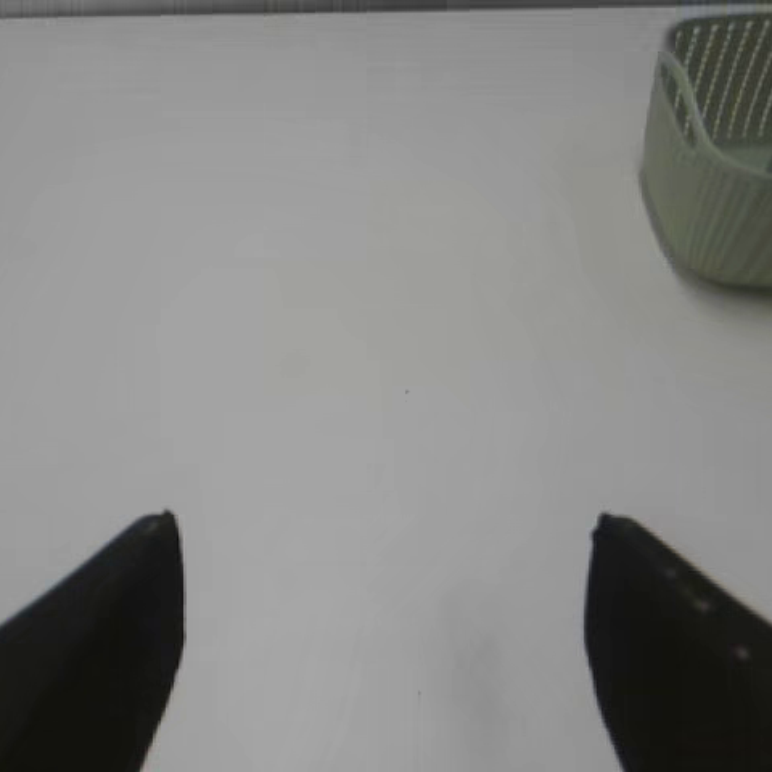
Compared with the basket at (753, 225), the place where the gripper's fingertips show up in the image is lower.
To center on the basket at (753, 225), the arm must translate right.
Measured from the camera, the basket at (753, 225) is 429mm away.
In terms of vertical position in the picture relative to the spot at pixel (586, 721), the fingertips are further up.
